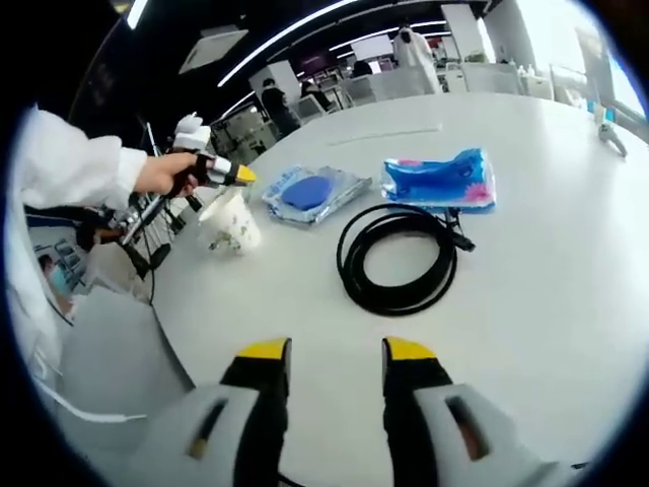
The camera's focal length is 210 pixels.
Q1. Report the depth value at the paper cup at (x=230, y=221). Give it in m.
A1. Looks like 0.259 m.

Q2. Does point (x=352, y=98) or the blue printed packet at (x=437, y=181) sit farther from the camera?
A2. That would be point (x=352, y=98).

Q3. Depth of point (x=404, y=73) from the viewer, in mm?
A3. Point (x=404, y=73) sits about 1086 mm away.

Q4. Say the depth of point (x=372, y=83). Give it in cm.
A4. Its depth is about 120.0 cm.

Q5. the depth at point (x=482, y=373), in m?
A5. It's about 0.093 m away.

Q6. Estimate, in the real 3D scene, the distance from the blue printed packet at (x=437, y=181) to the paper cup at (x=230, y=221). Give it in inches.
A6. approx 10.5 in

